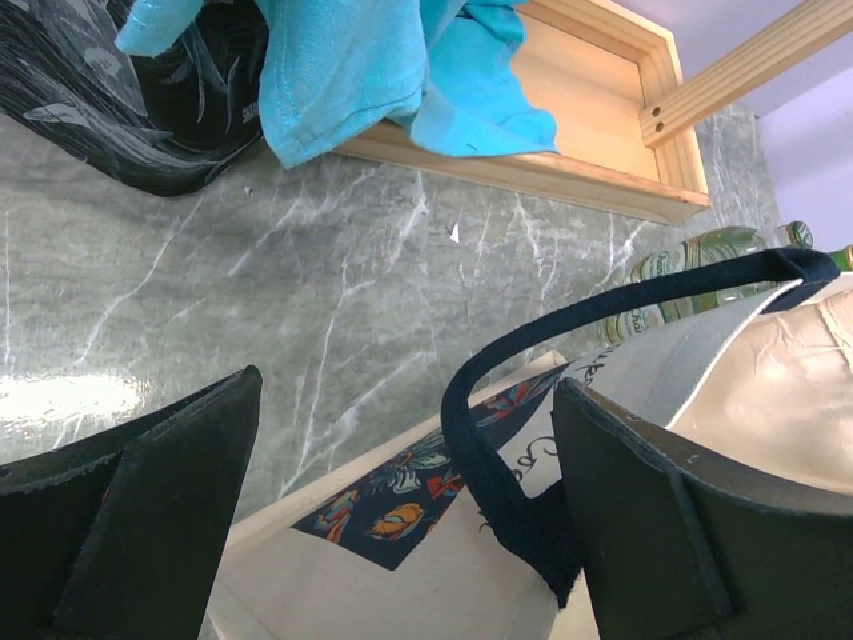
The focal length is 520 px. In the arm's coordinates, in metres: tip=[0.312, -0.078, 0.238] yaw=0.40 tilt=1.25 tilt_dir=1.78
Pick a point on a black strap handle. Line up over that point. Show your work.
Black strap handle: at (531, 526)
Where the gripper would land: (242, 444)
Offset right in the image ≈ 0.036 m
Offset up in the image ≈ -0.037 m
Image right, in the arm's axes = (cos(yaw), sin(yaw)) = (cos(0.40), sin(0.40)) = (0.921, 0.389)
Image up, in the arm's axes = (-sin(yaw), cos(yaw)) = (-0.389, 0.921)
Move = offset right × image right + offset up × image up = 0.036 × (0.921, 0.389) + (-0.037) × (-0.389, 0.921) = (0.048, -0.020) m
New position = tip + move = (0.312, -0.078) + (0.048, -0.020) = (0.360, -0.098) m
Length of the move = √(0.048² + (-0.020)²) = 0.052 m
Lined up already (within 0.02 m)? 0.052 ≥ 0.02, so no
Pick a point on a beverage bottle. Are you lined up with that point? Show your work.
Beverage bottle: at (727, 243)
Where the gripper would land: (242, 444)
Offset right in the image ≈ 0.372 m
Offset up in the image ≈ 0.188 m
Image right, in the arm's axes = (cos(yaw), sin(yaw)) = (cos(0.40), sin(0.40)) = (0.921, 0.389)
Image up, in the arm's axes = (-sin(yaw), cos(yaw)) = (-0.389, 0.921)
Move = offset right × image right + offset up × image up = 0.372 × (0.921, 0.389) + 0.188 × (-0.389, 0.921) = (0.269, 0.318) m
New position = tip + move = (0.312, -0.078) + (0.269, 0.318) = (0.581, 0.240) m
Length of the move = √(0.269² + 0.318²) = 0.417 m
Lined up (within 0.02 m)? 0.417 ≥ 0.02, so no
